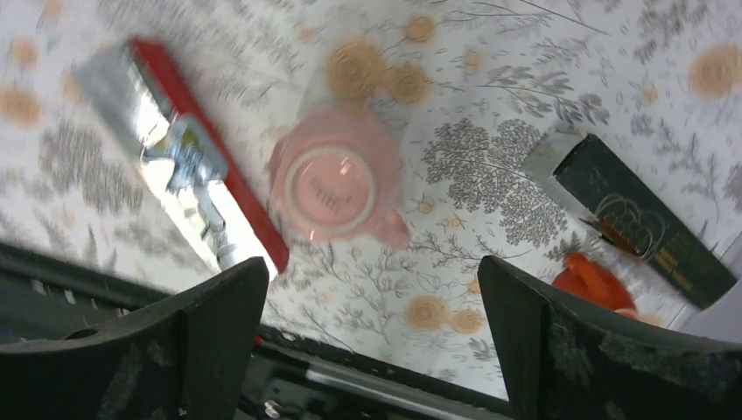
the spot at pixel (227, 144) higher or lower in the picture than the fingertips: higher
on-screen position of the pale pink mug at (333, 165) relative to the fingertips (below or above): above
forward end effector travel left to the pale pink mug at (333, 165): 5.9 cm
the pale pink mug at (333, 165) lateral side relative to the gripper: left
